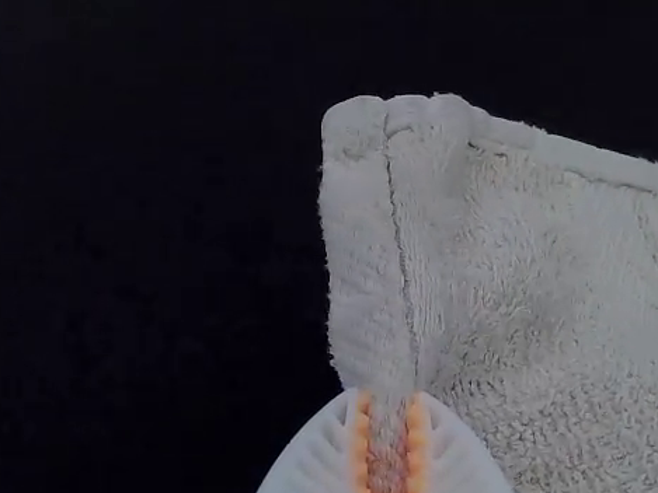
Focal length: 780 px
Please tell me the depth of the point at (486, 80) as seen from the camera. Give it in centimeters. 25.5 centimeters
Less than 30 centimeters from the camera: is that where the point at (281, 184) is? Yes
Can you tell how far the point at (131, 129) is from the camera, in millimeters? 236 millimeters
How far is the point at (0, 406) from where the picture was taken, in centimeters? 18.4 centimeters
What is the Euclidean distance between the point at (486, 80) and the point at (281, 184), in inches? 3.2 inches
